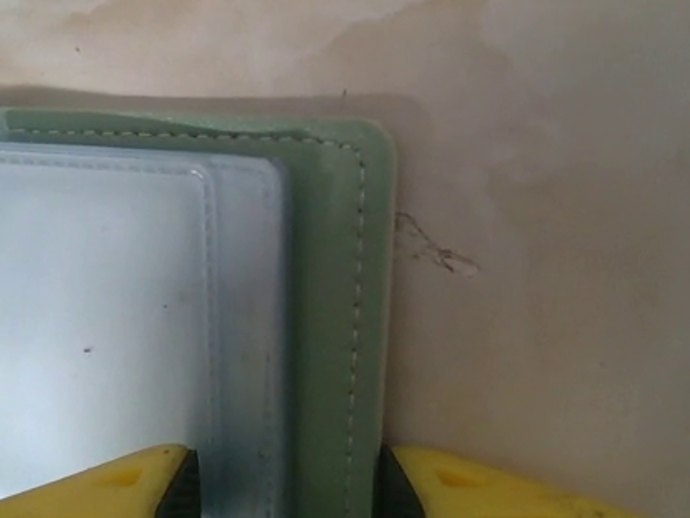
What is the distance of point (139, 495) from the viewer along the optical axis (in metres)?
0.074

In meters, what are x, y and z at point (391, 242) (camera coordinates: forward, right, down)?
(0.084, 0.006, -0.002)

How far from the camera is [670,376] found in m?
0.081

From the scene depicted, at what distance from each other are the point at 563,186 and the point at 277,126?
36 millimetres

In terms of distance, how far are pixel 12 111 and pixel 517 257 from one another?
0.076 metres

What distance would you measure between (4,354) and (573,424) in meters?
0.081

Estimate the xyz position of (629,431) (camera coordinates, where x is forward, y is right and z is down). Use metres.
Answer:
(0.084, 0.035, 0.021)

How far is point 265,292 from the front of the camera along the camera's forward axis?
0.273 feet

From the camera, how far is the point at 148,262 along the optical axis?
0.280 ft

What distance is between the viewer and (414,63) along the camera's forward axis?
7.9cm

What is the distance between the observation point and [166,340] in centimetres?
8.7

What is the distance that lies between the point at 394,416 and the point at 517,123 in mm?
42

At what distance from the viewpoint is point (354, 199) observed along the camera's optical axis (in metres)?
0.082

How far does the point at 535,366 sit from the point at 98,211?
2.39 inches

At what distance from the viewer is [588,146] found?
0.077 meters

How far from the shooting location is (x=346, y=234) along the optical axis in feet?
0.272

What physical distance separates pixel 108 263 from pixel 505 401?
56 millimetres

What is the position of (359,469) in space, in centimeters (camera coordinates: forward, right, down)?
(9.1, 0.2, 2.9)
